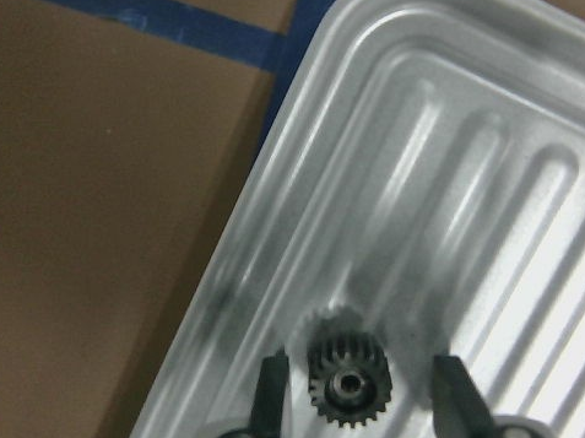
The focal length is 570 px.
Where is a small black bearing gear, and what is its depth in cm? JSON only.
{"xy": [350, 384], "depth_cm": 15.1}
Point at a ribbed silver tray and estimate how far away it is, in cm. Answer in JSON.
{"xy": [478, 179], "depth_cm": 14.8}
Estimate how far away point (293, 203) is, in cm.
15.0
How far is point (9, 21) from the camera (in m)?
0.147
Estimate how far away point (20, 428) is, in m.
0.162
